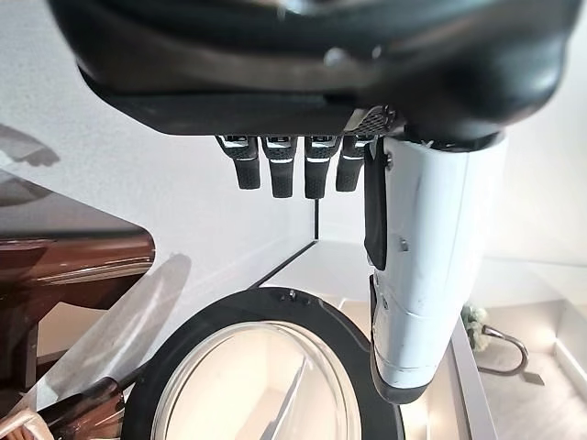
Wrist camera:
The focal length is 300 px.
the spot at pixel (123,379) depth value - 27.6 inches
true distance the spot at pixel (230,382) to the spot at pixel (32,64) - 25.0 inches
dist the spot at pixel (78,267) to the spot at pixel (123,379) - 23.5 inches
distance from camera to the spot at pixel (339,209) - 69.8 inches
